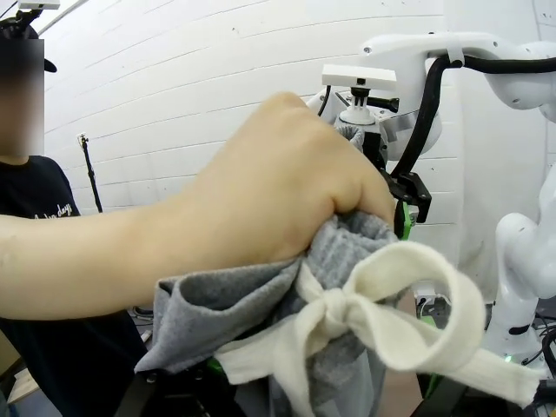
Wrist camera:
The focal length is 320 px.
Of the surface at (x=479, y=208) and the surface at (x=110, y=210), the one nearer the lens is the surface at (x=479, y=208).
Comparing the surface at (x=545, y=163) and the surface at (x=158, y=100), the smaller distance from the camera belongs to the surface at (x=545, y=163).
From where the picture was taken, the surface at (x=331, y=29) is about 151 centimetres away.
Seen from the camera, the surface at (x=510, y=292) lies at a depth of 54 centimetres.
Relative to the camera, the surface at (x=345, y=19) sits at a depth of 147 centimetres.
Going straight from the surface at (x=510, y=292) to the surface at (x=331, y=29) covers 155 centimetres.
